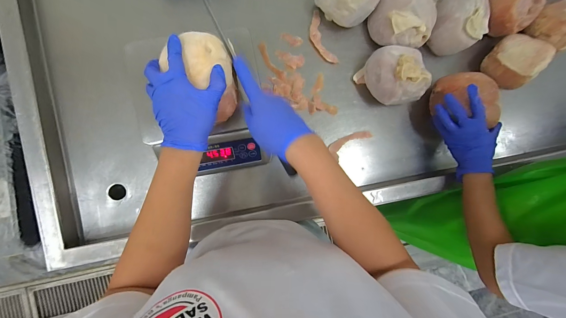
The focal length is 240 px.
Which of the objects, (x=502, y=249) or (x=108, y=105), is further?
(x=108, y=105)

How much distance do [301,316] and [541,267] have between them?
16.28 inches

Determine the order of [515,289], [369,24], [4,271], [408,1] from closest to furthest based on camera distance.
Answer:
[515,289], [408,1], [369,24], [4,271]

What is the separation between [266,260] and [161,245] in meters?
0.137

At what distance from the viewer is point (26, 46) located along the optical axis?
0.471 meters

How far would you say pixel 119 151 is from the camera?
53.0 cm

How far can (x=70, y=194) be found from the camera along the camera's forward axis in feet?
1.654

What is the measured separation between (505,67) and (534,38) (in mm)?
140

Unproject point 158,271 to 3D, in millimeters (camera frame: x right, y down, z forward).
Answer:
(-155, 140, 299)

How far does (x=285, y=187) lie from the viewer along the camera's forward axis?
0.554 metres

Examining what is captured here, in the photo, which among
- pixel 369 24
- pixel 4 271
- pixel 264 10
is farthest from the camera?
pixel 4 271

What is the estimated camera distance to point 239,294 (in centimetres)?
22.4

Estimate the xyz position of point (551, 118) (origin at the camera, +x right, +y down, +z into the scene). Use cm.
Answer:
(78.9, -11.9, 70.7)

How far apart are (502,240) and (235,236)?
47.0cm

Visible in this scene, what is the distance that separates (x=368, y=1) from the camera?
0.502 metres

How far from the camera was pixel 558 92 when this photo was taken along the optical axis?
2.348ft

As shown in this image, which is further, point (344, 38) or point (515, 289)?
point (344, 38)

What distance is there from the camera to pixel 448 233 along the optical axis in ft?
2.035

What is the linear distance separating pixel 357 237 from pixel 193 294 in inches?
7.84

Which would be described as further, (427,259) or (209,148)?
(427,259)

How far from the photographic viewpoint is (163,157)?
324 mm

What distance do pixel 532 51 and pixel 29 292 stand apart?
2.272 metres

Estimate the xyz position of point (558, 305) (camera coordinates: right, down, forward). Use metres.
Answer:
(0.403, 0.214, 0.352)
